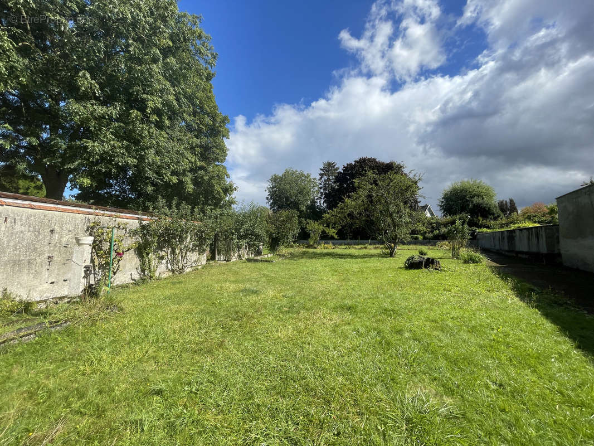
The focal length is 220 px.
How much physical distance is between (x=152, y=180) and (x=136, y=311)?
8945mm

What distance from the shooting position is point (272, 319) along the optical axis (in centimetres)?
371

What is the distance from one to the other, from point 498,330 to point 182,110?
14415 mm

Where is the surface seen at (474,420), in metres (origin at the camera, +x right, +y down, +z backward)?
(1.36, 1.51, -1.71)

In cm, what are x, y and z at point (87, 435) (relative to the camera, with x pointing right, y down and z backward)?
(-151, 153, -160)

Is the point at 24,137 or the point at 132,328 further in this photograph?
the point at 24,137

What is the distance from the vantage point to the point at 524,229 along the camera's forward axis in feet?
38.2

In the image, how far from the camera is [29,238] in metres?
4.20

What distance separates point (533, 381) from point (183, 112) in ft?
49.1

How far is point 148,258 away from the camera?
7.00 metres

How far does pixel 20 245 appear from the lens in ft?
13.4

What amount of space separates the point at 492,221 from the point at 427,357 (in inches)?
1137

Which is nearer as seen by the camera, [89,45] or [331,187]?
[89,45]

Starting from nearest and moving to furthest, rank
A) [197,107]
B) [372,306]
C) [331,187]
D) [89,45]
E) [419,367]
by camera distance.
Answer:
[419,367] < [372,306] < [89,45] < [197,107] < [331,187]

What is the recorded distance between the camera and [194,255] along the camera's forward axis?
9695 mm

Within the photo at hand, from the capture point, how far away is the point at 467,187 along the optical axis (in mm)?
27078

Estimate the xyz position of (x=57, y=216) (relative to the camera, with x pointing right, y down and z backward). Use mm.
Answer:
(-5001, -146, -4660)

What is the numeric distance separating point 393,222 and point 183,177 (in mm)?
11926

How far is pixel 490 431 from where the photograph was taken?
161 cm

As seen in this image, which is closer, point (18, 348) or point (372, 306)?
point (18, 348)

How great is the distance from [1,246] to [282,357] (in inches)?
204

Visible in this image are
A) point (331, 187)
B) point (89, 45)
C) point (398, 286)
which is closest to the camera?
point (398, 286)

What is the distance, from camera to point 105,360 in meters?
2.54
